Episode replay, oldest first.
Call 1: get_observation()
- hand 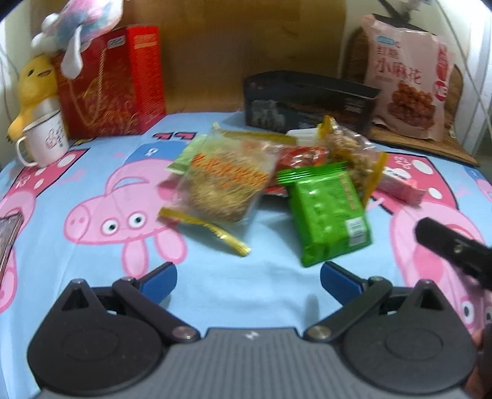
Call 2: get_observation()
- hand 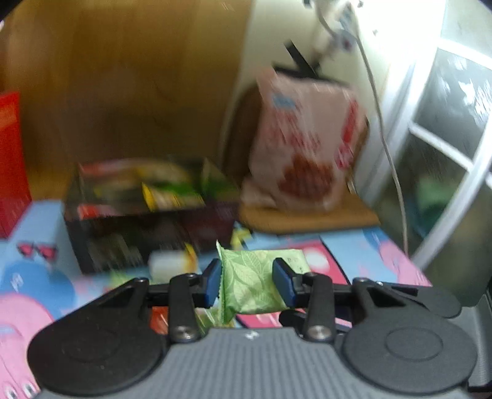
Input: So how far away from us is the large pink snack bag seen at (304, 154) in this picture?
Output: Close to 14.2 in.
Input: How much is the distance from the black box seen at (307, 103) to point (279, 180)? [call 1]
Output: Roughly 6.4 in in a straight line.
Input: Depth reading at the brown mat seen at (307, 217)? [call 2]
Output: Its depth is about 15.6 in.
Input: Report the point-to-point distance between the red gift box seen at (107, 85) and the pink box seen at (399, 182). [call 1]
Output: It comes to 17.5 in.
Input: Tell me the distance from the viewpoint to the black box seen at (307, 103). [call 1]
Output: Its depth is about 11.0 in.
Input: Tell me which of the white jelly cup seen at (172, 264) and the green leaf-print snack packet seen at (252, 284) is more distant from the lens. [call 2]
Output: The white jelly cup lies farther out.
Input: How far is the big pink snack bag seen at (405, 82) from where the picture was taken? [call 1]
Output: Looks like 11.9 in.
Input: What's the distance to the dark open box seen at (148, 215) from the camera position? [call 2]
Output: Estimated at 8.1 in.
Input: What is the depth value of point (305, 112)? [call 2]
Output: The depth is 13.4 in.
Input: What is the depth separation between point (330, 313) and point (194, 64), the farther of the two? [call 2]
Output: Roughly 8.1 in farther from the camera.
